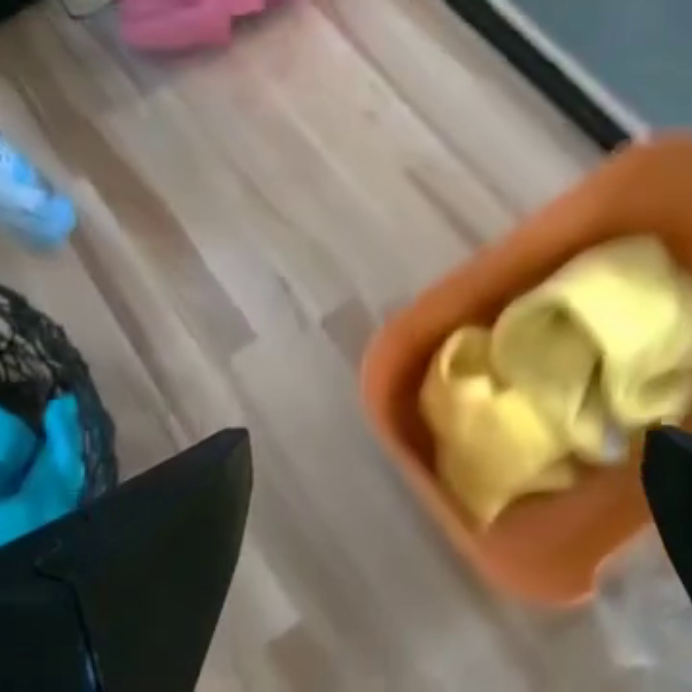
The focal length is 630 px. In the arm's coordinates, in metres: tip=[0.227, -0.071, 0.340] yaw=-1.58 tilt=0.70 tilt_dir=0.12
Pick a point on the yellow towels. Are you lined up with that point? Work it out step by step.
Yellow towels: at (585, 377)
Where the gripper would land if lowered vertically: (464, 537)
Offset right in the picture ≈ 0.079 m
Offset up in the picture ≈ 0.095 m
Picture right, in the arm's axes = (cos(yaw), sin(yaw)) = (cos(-1.58), sin(-1.58)) = (-0.009, -1.000)
Picture up, in the arm's axes = (-sin(yaw), cos(yaw)) = (1.000, -0.009)
Move = offset right · picture right + offset up · picture up = 0.079 · (-0.009, -1.000) + 0.095 · (1.000, -0.009) = (0.094, -0.080) m
Goal = tip + move = (0.227, -0.071) + (0.094, -0.080) = (0.321, -0.151) m
Length of the move = √(0.094² + (-0.080)²) = 0.123 m
Lined up (within 0.02 m)? 0.123 ≥ 0.02, so no
